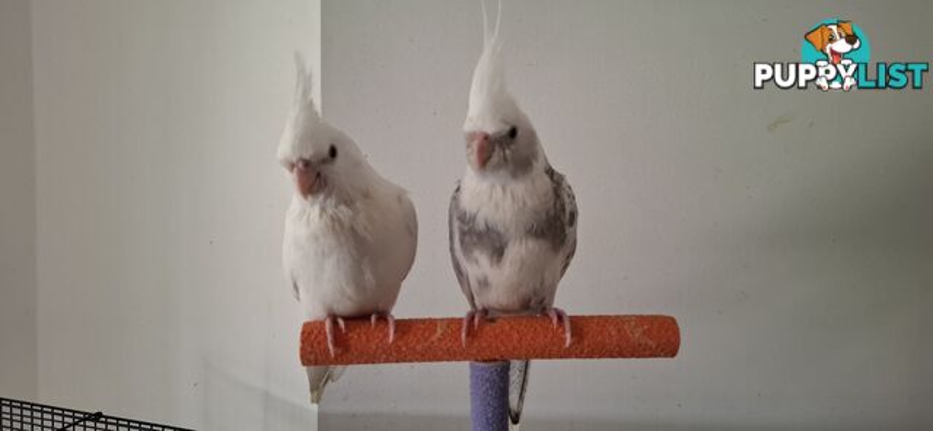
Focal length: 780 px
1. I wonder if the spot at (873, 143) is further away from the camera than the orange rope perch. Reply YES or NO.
YES.
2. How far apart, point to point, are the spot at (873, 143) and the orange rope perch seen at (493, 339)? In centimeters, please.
Approx. 37.3 centimetres.
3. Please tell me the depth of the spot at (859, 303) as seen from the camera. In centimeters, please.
Approx. 63.8 centimetres.
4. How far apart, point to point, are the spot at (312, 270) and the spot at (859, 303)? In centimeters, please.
Approx. 44.8 centimetres.
